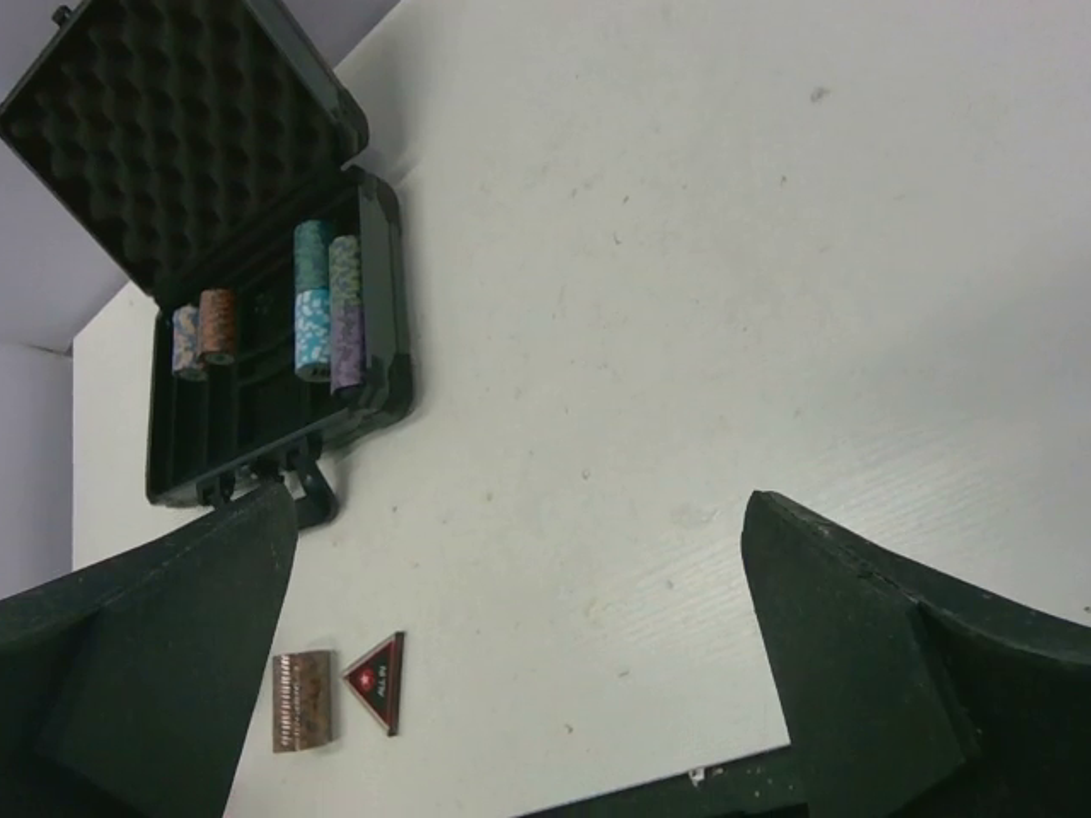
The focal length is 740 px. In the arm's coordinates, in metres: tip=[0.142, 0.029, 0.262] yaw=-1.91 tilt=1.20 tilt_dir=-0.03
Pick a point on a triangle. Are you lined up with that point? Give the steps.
Triangle: at (374, 673)
Spot straight below the gripper: (857, 543)
Gap right in the image ≈ -0.331 m
Gap up in the image ≈ -0.085 m
Image right, in the arm's axes = (cos(yaw), sin(yaw)) = (cos(-1.91), sin(-1.91)) = (-0.333, -0.943)
Image up, in the arm's axes = (-sin(yaw), cos(yaw)) = (0.943, -0.333)
Move = gap right * image right + gap up * image up = -0.331 * (-0.333, -0.943) + (-0.085) * (0.943, -0.333) = (0.030, 0.340) m
New position = tip + move = (0.142, 0.029) + (0.030, 0.340) = (0.172, 0.369) m
Distance to move = sqrt(0.030^2 + 0.340^2) = 0.341 m
Lined up (within 0.02 m)? 0.341 >= 0.02, so no
